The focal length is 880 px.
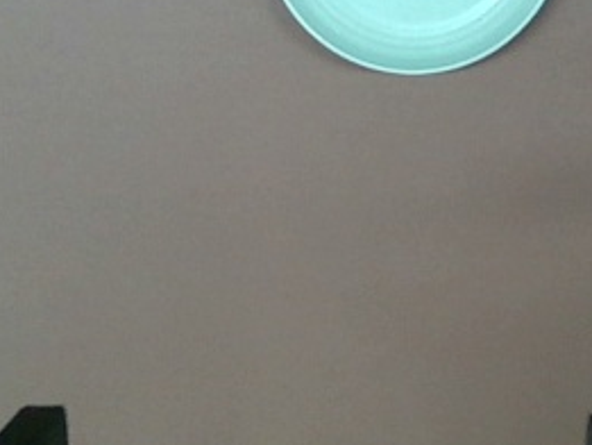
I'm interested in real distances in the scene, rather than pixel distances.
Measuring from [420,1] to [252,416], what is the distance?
0.345m

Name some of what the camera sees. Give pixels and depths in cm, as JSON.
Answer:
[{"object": "green plate", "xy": [423, 21], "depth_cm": 58.5}]

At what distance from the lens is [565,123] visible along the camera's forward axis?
1.973 ft

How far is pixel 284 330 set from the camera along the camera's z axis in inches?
26.82

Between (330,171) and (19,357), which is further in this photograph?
(19,357)

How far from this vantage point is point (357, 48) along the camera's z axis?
0.586 m

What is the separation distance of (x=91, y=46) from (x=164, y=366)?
250 millimetres

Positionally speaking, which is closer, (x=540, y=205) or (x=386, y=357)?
(x=540, y=205)

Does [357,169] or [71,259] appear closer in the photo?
[357,169]

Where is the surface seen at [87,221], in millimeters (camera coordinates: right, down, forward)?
(-153, -2, 675)

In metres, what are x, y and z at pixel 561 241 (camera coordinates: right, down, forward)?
(0.193, 0.014, 0.629)

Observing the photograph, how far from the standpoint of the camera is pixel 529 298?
64.6 cm

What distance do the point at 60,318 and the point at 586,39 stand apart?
0.444m

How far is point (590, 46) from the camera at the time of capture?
582 millimetres

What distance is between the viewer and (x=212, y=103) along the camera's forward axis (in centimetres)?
63.3

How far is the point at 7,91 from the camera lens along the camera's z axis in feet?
2.138

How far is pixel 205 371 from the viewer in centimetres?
70.1

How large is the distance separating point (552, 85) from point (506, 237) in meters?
0.116
